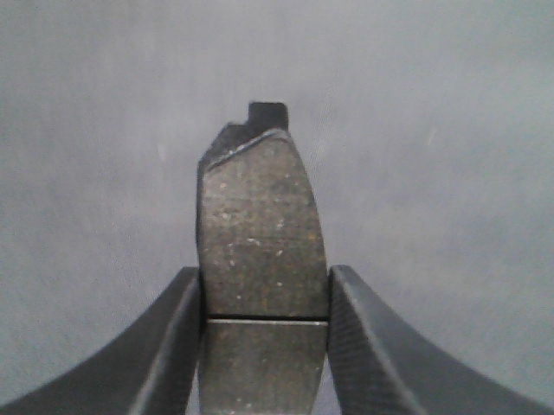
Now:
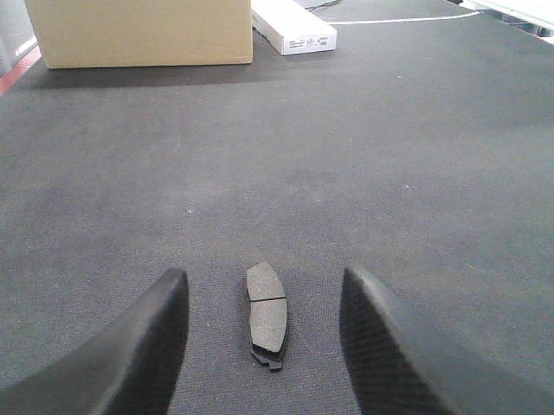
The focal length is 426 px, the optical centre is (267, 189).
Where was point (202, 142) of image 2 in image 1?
[183, 41]
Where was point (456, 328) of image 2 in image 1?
[464, 349]
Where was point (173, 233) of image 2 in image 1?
[140, 184]
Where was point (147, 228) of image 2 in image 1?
[108, 175]
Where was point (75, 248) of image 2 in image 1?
[17, 198]
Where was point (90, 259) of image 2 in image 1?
[35, 217]
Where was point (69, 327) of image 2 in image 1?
[9, 316]
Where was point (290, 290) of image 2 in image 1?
hidden
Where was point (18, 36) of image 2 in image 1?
out of view
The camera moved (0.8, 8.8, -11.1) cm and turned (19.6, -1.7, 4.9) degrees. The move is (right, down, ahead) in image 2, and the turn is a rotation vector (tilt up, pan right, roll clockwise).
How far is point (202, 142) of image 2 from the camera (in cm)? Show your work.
In image 1: (183, 41)
Lens distortion: small
With the camera's turn undone = (183, 41) rotated by (-19.6, 1.7, -4.9) degrees = (195, 199)
Parallax in y = 199 - 142 = 57 px
Pixels from centre = 199 - 189 = 10 px
Depth = (focal length * move down - pixels from centre * move ahead) / parallax = (426 * 8.8 - 10 * (-11.1)) / 57 = (3748.8 - (-111)) / 57 = 3859.8 / 57 = 67.7 cm
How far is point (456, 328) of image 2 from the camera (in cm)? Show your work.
In image 1: (464, 349)
Lens distortion: small
With the camera's turn undone = (464, 349) rotated by (-19.6, 1.7, -4.9) degrees = (548, 529)
Parallax in y = 529 - 328 = 201 px
Pixels from centre = 529 - 189 = 340 px
Depth = (focal length * move down - pixels from centre * move ahead) / parallax = (426 * 8.8 - 340 * (-11.1)) / 201 = (3748.8 - (-3774)) / 201 = 7522.8 / 201 = 37.4 cm
